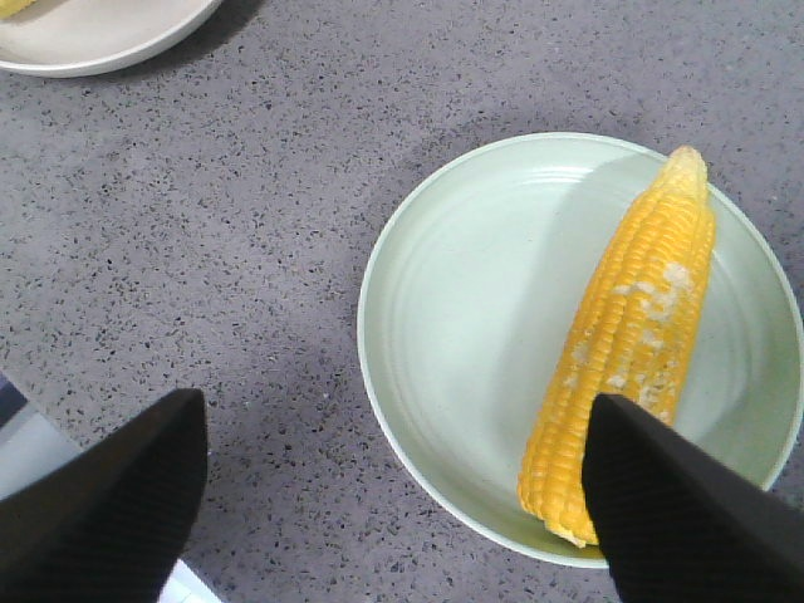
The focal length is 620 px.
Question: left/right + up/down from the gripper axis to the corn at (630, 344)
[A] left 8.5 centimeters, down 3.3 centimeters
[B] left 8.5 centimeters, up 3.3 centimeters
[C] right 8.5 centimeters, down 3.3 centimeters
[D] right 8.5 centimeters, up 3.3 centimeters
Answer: C

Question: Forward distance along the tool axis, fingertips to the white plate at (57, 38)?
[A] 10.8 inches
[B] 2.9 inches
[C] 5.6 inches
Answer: A

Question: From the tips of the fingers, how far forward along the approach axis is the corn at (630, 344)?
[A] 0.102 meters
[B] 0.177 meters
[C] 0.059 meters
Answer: A

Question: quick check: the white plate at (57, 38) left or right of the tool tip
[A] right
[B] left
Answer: B

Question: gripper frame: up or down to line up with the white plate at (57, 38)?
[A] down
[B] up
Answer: B

